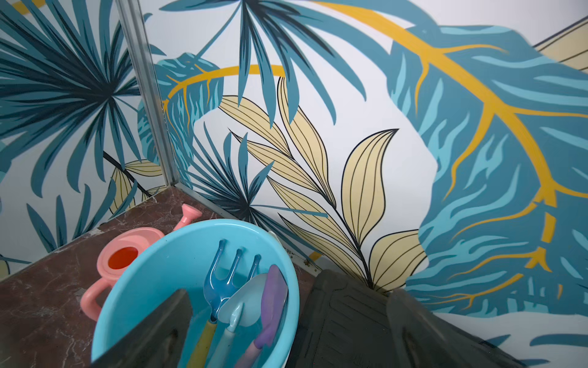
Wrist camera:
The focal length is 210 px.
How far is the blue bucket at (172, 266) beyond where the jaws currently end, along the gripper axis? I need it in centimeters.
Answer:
About 12.5 cm.
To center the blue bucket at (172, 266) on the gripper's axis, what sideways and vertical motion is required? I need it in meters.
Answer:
Shift 0.149 m left and 0.118 m down.
